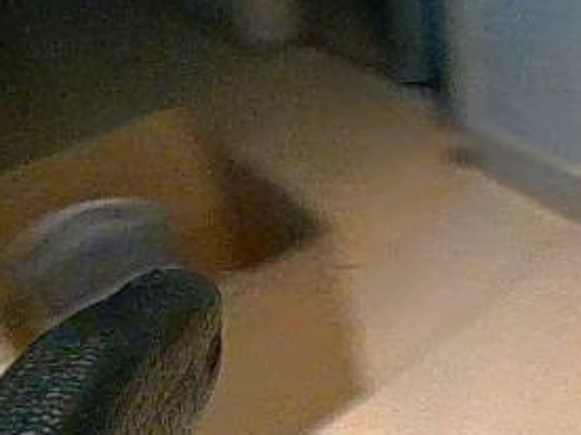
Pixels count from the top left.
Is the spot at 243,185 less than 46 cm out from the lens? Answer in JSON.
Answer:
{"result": false}
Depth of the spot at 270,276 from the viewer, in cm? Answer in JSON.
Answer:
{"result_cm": 82.5}
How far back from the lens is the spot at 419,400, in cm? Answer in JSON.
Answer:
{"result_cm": 94.3}
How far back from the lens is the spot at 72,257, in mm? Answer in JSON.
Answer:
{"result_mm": 983}
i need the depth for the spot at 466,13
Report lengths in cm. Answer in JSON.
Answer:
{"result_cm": 111.7}
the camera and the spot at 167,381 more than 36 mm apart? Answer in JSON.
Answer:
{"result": true}
